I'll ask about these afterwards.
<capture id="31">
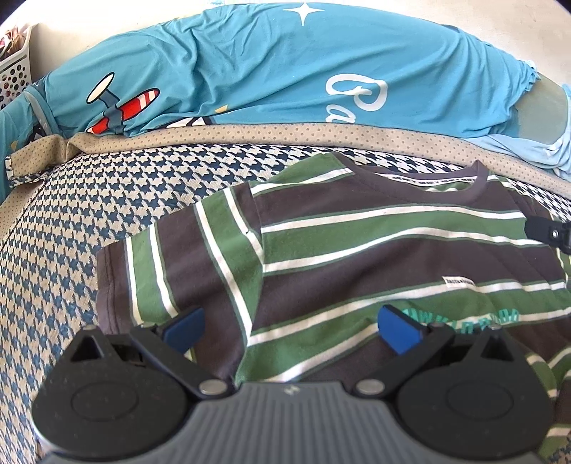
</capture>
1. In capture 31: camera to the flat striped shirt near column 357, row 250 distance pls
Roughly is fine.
20 cm
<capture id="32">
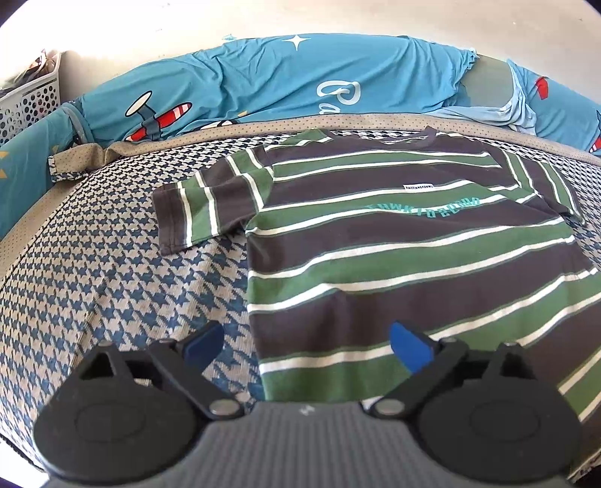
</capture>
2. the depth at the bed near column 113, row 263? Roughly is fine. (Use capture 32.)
24 cm
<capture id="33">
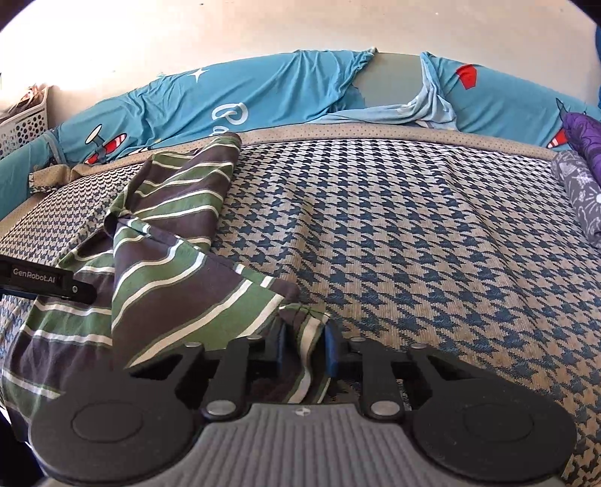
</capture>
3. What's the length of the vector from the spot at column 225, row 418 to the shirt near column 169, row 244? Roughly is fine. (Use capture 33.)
21 cm
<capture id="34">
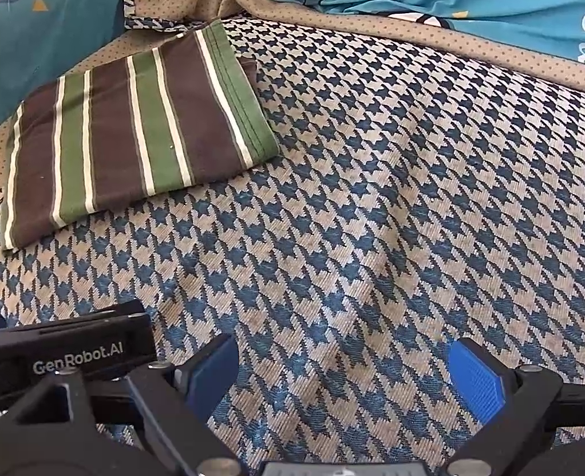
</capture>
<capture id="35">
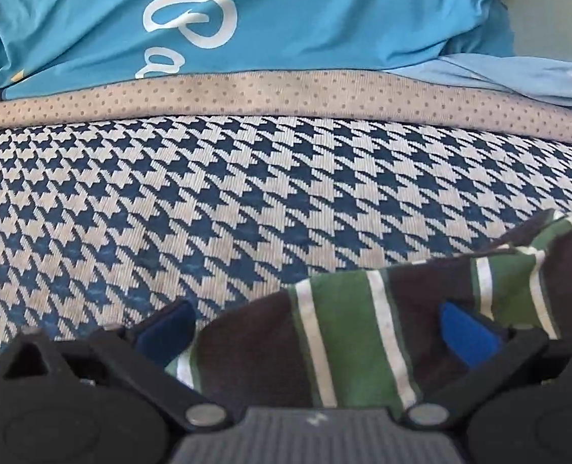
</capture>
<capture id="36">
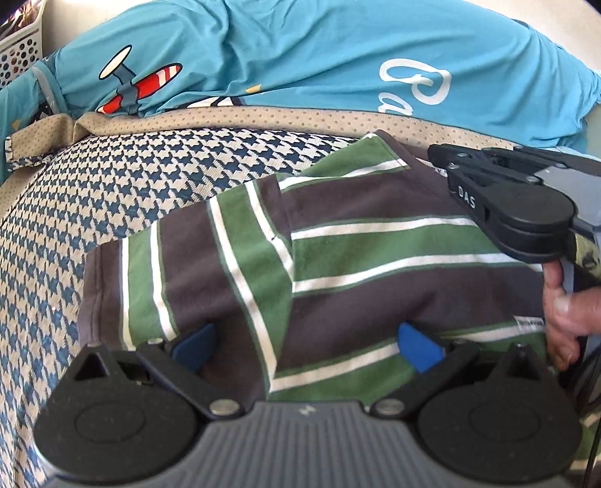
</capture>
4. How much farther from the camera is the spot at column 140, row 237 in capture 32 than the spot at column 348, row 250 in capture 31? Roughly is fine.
7 cm
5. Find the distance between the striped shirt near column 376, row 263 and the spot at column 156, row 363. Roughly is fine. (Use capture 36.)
13 cm
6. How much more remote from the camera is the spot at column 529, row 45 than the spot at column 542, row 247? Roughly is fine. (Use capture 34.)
11 cm
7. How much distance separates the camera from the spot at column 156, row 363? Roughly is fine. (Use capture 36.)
8 cm
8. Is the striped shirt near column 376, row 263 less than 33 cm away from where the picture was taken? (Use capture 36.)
Yep
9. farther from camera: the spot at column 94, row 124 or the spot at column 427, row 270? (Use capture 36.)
The spot at column 94, row 124
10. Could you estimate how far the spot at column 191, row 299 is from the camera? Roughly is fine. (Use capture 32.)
20 cm
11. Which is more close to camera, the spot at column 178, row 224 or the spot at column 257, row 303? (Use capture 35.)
The spot at column 257, row 303
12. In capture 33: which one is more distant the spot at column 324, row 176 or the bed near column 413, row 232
The spot at column 324, row 176
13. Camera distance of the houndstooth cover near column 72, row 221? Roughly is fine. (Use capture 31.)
24 cm
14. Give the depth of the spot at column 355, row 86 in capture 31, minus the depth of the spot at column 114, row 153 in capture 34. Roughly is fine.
-5 cm
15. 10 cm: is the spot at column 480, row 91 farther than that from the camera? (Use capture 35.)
Yep
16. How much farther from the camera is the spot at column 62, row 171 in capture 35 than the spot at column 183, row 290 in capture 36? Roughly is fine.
7 cm
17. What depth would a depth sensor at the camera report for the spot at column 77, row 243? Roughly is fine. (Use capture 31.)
22 cm
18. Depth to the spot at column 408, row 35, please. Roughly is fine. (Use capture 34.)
41 cm
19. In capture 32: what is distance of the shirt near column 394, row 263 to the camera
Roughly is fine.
22 cm
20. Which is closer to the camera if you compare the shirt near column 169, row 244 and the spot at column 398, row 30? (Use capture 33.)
The shirt near column 169, row 244
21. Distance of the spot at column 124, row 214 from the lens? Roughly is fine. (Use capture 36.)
20 cm
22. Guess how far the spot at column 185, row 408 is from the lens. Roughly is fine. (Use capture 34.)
8 cm
